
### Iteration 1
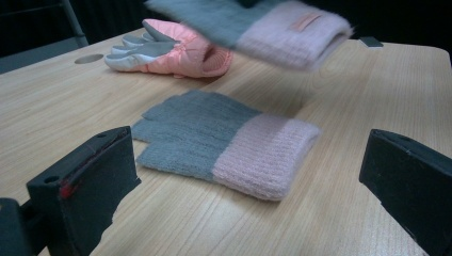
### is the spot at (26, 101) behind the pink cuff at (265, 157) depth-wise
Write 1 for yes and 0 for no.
1

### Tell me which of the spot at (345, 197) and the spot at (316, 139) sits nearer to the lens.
spot at (345, 197)


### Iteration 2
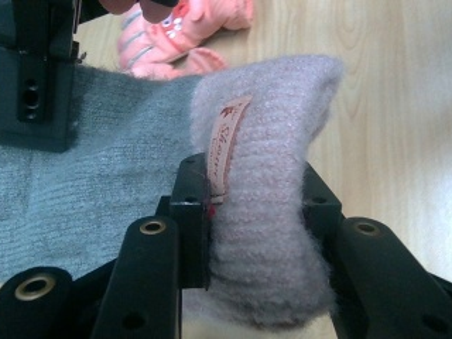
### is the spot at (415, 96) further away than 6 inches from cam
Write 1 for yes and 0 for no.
1


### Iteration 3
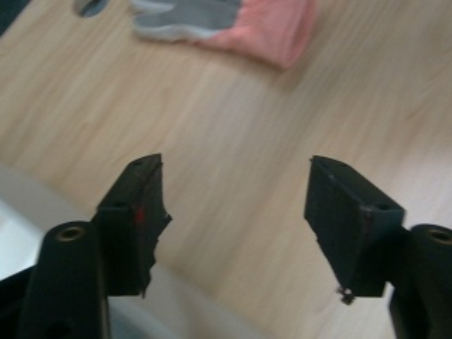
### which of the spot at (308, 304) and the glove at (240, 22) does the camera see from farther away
glove at (240, 22)

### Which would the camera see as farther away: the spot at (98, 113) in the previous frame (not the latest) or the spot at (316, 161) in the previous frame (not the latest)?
spot at (316, 161) in the previous frame (not the latest)

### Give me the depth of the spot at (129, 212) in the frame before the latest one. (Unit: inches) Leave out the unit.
4.4

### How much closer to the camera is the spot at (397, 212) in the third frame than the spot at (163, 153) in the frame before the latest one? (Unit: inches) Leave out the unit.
1.8

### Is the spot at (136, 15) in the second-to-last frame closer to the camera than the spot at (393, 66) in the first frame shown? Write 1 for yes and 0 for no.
0

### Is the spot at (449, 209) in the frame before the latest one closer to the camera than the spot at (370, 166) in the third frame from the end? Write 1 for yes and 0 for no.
0

